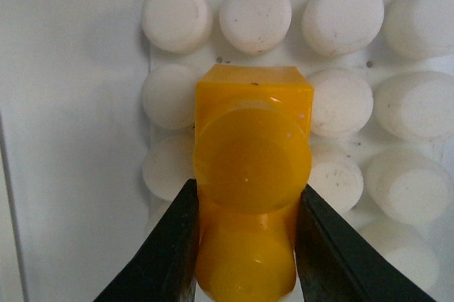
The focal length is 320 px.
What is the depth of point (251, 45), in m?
0.124
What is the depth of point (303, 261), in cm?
8.6
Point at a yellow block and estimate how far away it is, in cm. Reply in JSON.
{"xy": [252, 176], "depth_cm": 7.7}
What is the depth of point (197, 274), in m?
0.085
